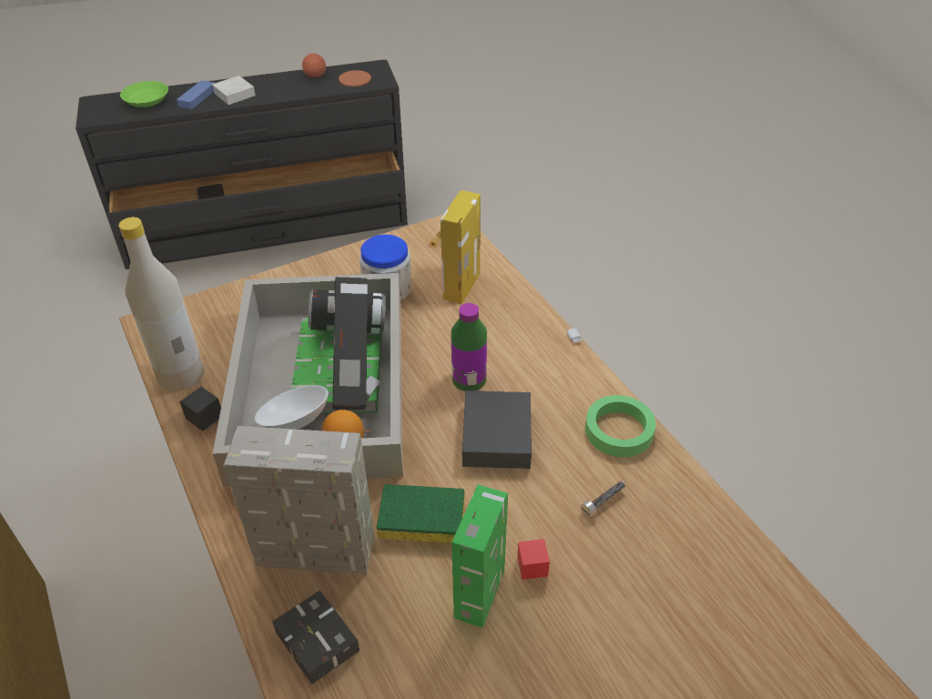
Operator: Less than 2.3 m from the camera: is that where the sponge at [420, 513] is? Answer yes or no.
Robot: yes
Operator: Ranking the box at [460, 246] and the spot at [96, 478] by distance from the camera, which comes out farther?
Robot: the spot at [96, 478]
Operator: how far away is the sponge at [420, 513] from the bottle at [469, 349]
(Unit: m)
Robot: ~0.27 m
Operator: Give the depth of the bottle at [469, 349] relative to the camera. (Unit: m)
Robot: ~1.32 m
